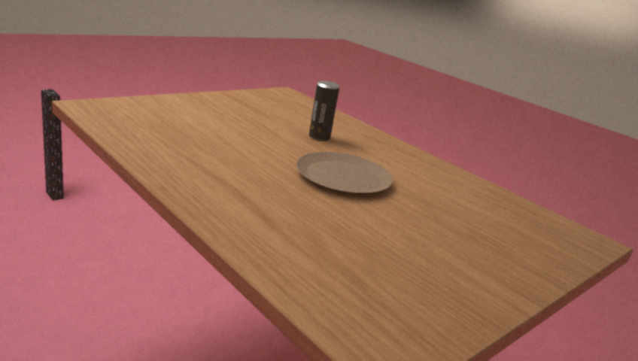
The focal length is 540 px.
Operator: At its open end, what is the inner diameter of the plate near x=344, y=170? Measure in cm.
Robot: 19
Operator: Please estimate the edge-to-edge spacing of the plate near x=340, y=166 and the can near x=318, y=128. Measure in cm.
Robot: 10
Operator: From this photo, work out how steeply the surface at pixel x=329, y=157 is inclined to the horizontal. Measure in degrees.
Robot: 24
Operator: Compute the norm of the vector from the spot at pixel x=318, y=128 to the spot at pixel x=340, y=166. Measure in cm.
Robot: 16
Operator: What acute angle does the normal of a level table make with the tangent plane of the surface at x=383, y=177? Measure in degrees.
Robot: 64
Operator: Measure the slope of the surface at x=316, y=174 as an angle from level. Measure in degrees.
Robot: 0
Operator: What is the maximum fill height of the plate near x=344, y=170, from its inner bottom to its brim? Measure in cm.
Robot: 1
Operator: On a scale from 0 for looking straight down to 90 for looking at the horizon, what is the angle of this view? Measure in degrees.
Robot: 66
